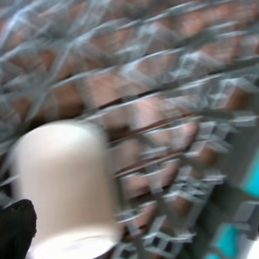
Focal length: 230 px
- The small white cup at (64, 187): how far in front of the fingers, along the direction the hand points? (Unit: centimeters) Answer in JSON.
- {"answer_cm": 4.5}
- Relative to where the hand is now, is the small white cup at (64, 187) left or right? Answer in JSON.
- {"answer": "left"}
